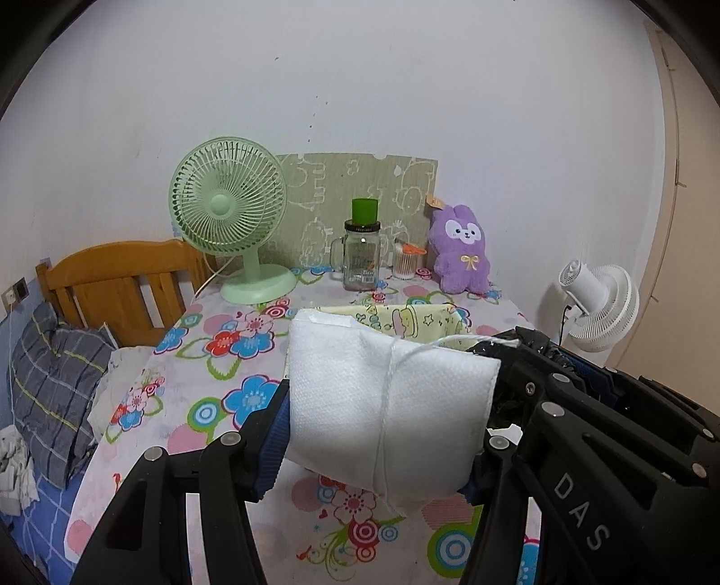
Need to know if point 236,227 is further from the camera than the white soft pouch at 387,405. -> yes
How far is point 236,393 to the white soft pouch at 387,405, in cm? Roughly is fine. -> about 31 centimeters
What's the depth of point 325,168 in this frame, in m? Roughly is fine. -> about 0.57 meters
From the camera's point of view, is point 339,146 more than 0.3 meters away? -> yes
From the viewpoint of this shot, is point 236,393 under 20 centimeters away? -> no
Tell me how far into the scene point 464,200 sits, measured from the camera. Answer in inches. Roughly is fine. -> about 25 inches
